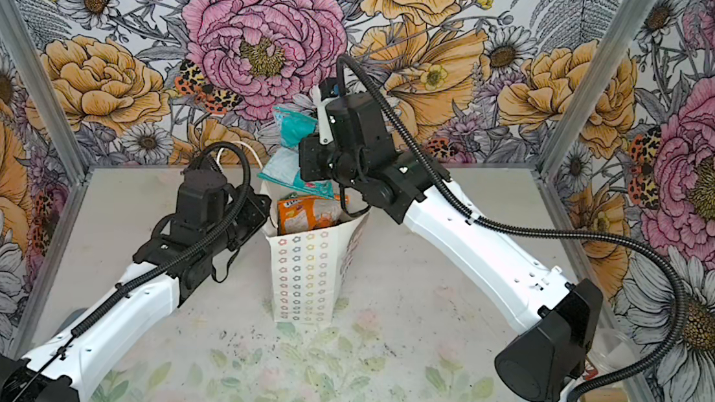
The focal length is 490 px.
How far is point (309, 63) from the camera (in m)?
1.049
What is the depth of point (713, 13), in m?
0.790
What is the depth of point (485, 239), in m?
0.531
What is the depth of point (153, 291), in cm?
55.5
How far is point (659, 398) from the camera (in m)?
0.909
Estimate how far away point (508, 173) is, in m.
1.239
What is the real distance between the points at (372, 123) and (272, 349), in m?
0.517
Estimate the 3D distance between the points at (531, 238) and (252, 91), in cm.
73.7
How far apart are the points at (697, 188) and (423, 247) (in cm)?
48.9
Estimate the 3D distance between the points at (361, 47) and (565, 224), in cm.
65.7
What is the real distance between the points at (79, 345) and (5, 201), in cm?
63.1
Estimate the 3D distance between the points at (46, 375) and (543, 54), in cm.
107.3
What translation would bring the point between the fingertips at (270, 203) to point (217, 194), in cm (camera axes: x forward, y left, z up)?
-19.8, 6.0, 0.8
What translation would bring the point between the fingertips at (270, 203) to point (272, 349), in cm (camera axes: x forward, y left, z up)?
9.4, 0.0, -27.5
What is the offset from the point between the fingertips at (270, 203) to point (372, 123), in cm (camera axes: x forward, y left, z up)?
-24.4, -13.6, 9.3
